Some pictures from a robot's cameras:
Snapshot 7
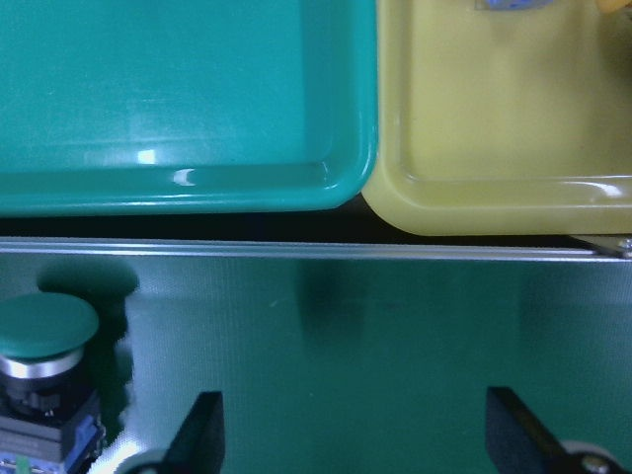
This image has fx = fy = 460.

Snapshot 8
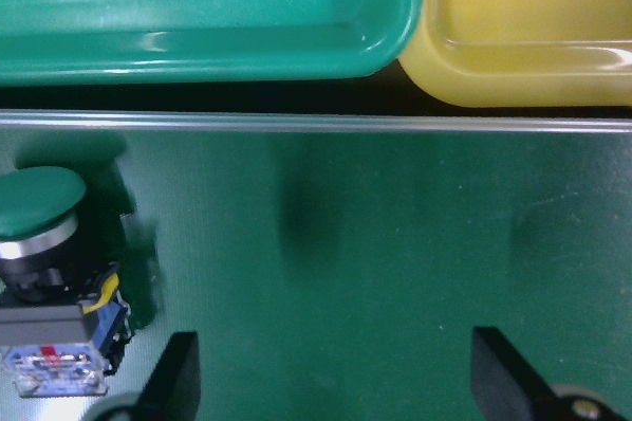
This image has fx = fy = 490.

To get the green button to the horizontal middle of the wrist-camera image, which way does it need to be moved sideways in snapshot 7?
Right.
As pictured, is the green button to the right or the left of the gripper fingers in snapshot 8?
Left.
